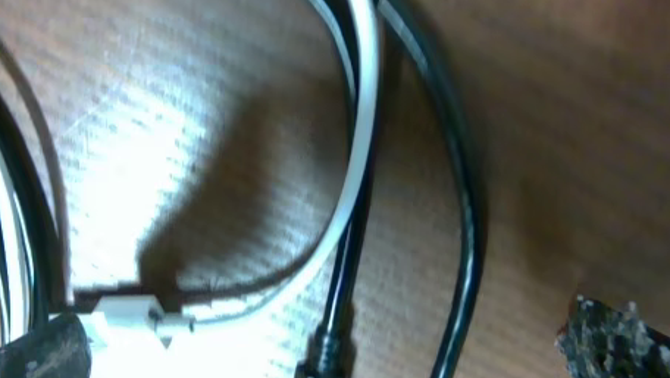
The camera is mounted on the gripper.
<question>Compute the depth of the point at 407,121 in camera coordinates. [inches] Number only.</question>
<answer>3.5</answer>
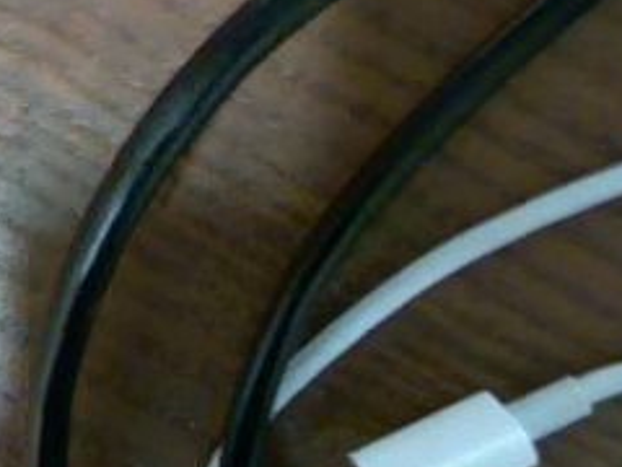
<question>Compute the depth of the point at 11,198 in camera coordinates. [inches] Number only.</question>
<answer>3.4</answer>
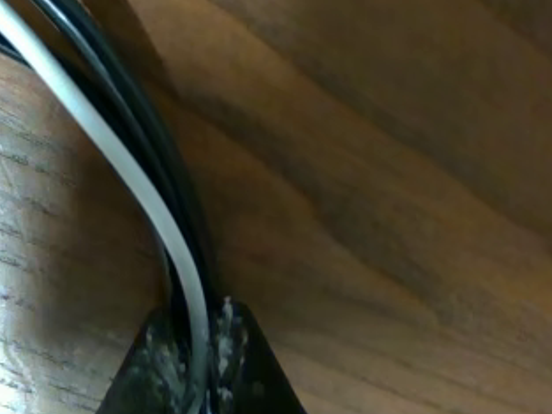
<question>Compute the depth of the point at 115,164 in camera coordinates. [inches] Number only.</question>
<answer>3.3</answer>
